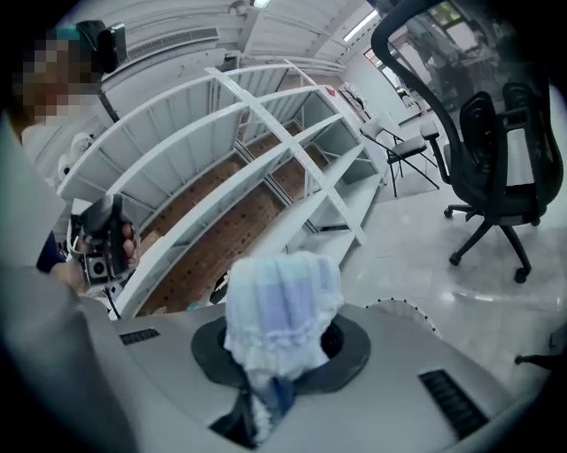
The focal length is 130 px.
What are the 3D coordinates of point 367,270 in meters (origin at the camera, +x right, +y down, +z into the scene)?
(0.549, 0.286, 0.788)

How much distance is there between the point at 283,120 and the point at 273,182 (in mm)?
844

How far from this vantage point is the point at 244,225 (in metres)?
1.249

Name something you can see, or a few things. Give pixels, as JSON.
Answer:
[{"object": "blue-and-white cloth", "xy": [278, 310]}, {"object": "black office chair", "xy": [496, 149]}]

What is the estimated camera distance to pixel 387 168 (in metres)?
1.459

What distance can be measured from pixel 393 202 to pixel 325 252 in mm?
827

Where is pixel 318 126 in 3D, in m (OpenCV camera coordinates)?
(0.274, -0.817, 0.921)

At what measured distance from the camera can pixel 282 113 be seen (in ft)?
3.876

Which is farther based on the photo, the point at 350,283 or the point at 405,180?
the point at 405,180

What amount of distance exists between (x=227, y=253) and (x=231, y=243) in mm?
99

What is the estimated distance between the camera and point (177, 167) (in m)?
0.727

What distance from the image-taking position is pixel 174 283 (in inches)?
37.10

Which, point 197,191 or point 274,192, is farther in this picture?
point 274,192

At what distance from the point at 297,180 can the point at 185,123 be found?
4.230 ft

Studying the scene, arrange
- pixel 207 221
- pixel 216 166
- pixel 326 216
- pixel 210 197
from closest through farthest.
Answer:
pixel 210 197 → pixel 207 221 → pixel 216 166 → pixel 326 216

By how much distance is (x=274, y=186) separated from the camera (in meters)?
1.338

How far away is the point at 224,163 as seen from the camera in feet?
3.877

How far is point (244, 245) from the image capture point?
1.236 meters
